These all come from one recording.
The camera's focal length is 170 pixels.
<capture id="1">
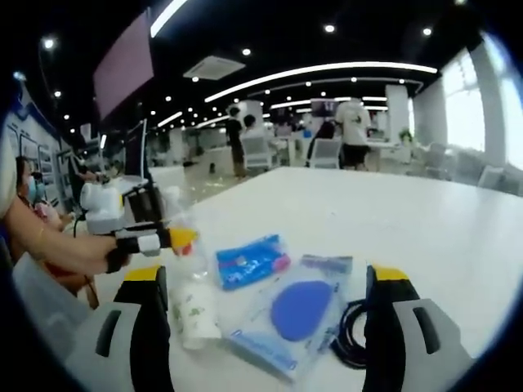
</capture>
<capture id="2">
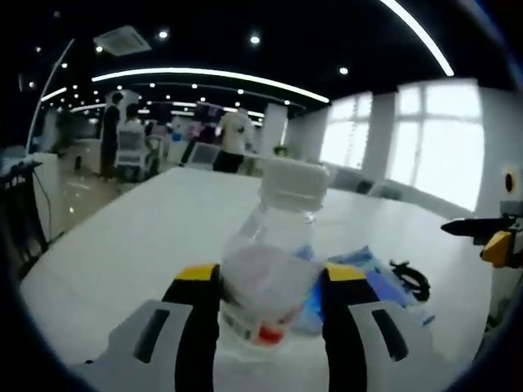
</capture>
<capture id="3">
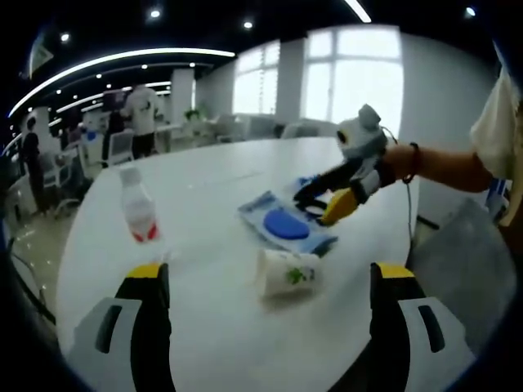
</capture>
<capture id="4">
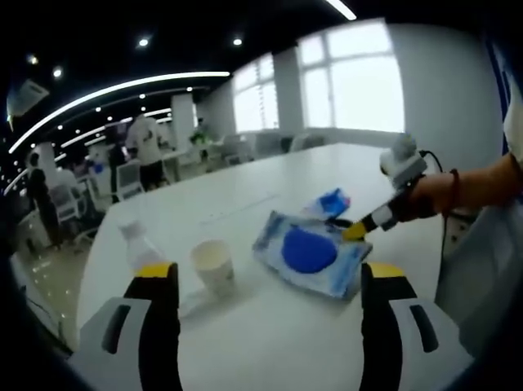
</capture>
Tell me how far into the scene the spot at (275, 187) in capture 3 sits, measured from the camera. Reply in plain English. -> In camera coordinates, the spot at (275, 187) in capture 3 has a depth of 21.6 inches.
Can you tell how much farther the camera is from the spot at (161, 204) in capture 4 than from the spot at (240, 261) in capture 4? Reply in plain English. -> The distance from the camera to the spot at (161, 204) in capture 4 exceeds that to the spot at (240, 261) in capture 4 by 12.9 inches.
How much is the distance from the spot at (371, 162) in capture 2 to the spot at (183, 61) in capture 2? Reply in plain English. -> The Euclidean distance from the spot at (371, 162) in capture 2 to the spot at (183, 61) in capture 2 measures 178.0 inches.
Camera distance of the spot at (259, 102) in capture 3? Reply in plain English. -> The spot at (259, 102) in capture 3 sits 136.8 inches from the camera.
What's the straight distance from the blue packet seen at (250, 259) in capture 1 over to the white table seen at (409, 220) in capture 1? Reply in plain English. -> Going straight from the blue packet seen at (250, 259) in capture 1 to the white table seen at (409, 220) in capture 1 covers 17.1 inches.
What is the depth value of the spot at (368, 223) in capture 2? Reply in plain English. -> The camera is separated from the spot at (368, 223) in capture 2 by 22.1 inches.
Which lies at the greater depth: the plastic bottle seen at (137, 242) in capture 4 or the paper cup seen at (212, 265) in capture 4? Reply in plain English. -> Ranking the plastic bottle seen at (137, 242) in capture 4 and the paper cup seen at (212, 265) in capture 4 by depth, the farther comes out as the paper cup.
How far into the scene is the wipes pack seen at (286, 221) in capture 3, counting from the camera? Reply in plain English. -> Seen from the camera, the wipes pack seen at (286, 221) in capture 3 lies at a depth of 14.5 inches.
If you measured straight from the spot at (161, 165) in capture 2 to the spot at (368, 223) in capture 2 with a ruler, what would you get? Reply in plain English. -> The vector from the spot at (161, 165) in capture 2 to the spot at (368, 223) in capture 2 has a length of 159.7 inches.
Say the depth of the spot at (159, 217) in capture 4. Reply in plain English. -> The z-distance from the camera to the spot at (159, 217) in capture 4 is 20.8 inches.
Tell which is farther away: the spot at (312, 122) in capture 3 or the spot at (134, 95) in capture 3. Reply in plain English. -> In terms of distance to the camera, between the spot at (312, 122) in capture 3 and the spot at (134, 95) in capture 3 the larger belongs to the spot at (312, 122) in capture 3.
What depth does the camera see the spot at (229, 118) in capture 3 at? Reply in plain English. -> Along the camera's viewing axis, the spot at (229, 118) in capture 3 is 108.7 inches out.
